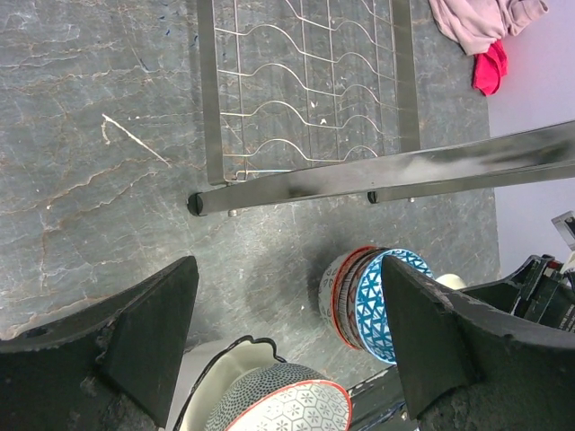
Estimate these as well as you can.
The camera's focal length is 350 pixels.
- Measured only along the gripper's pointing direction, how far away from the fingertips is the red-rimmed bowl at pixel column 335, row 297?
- 0.084 m
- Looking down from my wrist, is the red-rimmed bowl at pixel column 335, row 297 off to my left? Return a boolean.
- False
